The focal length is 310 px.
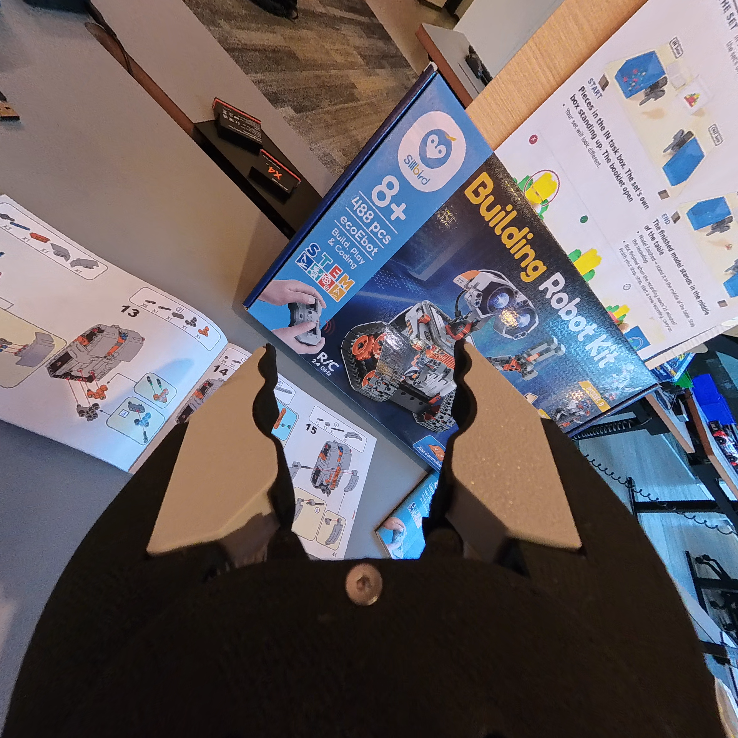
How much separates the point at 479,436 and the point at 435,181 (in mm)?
207

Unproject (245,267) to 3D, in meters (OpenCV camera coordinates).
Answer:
(-0.130, -0.106, 0.324)

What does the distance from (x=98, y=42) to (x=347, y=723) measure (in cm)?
53.7

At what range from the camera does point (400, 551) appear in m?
0.310

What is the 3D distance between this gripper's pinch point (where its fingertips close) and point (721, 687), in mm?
1187

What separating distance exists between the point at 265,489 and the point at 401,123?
0.242m

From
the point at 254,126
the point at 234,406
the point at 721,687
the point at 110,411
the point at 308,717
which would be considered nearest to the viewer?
the point at 308,717

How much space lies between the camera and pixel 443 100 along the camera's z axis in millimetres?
201

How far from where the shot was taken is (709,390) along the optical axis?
201.1 cm

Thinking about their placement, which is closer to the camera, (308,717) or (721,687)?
(308,717)

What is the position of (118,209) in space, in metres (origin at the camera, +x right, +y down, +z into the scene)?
(-0.215, -0.137, 0.266)

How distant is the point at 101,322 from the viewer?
22.3 cm

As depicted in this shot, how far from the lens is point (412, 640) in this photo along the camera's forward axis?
0.044m

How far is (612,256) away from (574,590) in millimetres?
353

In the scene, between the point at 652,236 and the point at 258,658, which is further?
the point at 652,236

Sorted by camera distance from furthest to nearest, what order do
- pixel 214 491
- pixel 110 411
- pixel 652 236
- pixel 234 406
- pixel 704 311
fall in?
1. pixel 704 311
2. pixel 652 236
3. pixel 110 411
4. pixel 234 406
5. pixel 214 491

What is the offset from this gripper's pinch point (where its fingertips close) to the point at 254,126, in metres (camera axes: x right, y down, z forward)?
(-0.144, -0.294, 0.239)

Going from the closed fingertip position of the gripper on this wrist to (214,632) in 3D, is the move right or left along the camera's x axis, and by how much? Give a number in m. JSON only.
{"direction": "left", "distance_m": 0.021}

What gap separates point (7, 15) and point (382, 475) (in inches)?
21.14

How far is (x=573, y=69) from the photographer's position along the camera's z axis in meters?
0.244

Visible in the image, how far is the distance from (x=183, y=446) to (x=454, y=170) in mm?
237

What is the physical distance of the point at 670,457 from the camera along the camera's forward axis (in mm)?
4326

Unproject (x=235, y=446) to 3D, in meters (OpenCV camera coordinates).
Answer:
(-0.035, 0.020, 0.080)

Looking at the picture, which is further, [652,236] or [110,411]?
[652,236]

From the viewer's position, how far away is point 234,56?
62.60 inches

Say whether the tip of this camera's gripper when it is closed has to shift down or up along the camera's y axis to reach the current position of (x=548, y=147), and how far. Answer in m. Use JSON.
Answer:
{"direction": "up", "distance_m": 0.178}

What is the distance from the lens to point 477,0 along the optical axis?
2.956 metres
